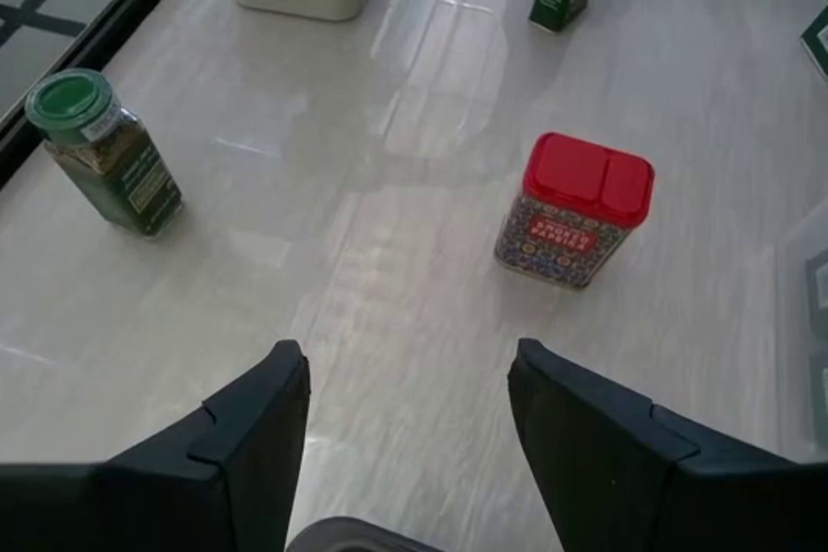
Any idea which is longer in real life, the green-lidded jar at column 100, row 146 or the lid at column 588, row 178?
green-lidded jar
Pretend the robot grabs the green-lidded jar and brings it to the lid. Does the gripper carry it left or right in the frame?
right
